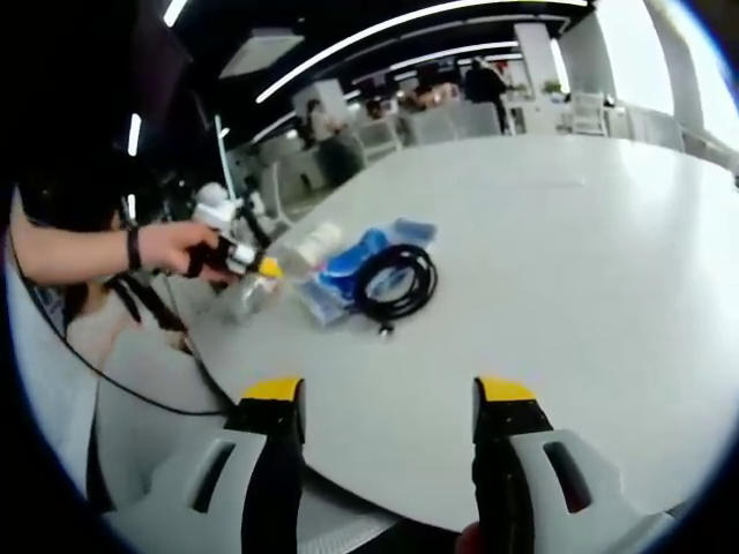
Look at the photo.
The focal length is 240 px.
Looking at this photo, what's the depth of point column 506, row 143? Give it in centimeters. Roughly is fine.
71 cm
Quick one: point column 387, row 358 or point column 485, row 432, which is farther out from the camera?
point column 387, row 358
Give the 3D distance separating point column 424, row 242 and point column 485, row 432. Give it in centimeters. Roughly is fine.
29 cm
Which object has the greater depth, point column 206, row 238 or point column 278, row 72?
point column 278, row 72
